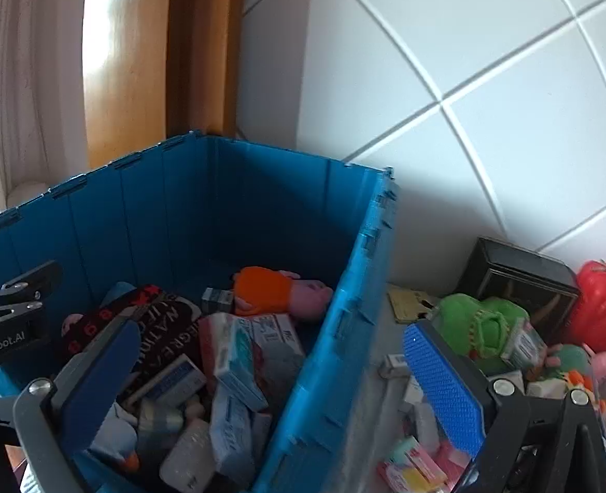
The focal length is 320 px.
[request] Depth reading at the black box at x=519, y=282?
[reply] ~552 millimeters
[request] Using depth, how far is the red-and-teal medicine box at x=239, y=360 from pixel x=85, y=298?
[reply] ~269 millimeters
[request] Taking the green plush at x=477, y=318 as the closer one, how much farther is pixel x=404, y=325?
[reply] ~132 millimeters
